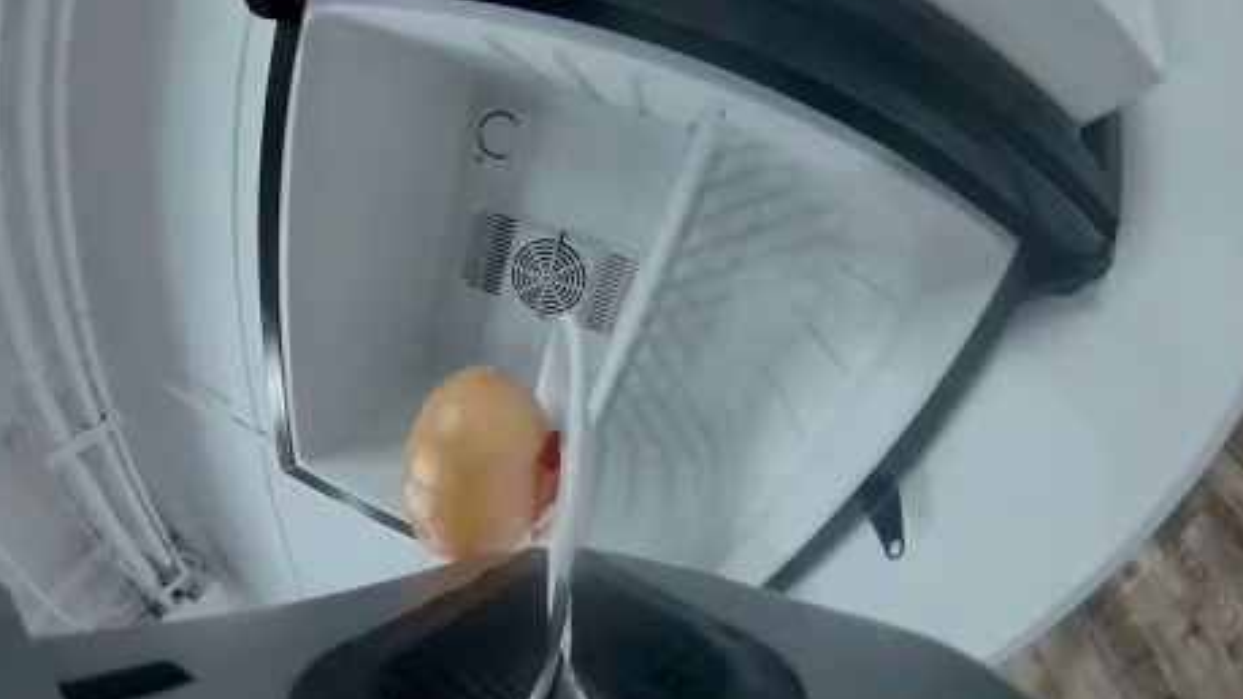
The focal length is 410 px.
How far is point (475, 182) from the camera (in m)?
0.406
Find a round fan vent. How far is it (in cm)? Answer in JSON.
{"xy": [548, 274], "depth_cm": 43.2}
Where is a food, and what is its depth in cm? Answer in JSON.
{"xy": [480, 453], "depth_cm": 15.4}
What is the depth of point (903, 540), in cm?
20.9
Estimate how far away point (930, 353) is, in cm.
19.8
